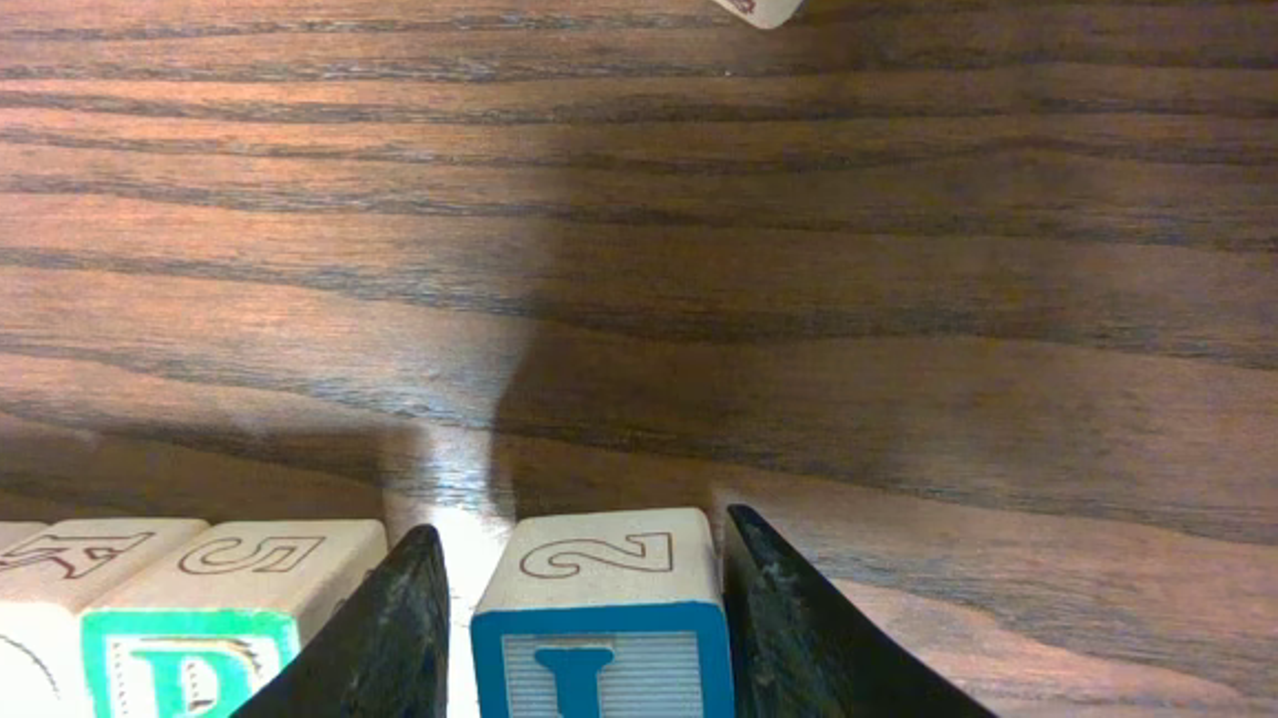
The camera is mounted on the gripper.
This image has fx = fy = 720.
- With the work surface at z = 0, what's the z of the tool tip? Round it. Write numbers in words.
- Two centimetres
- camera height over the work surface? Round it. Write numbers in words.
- Eleven centimetres
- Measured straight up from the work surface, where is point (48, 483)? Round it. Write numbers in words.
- Zero centimetres
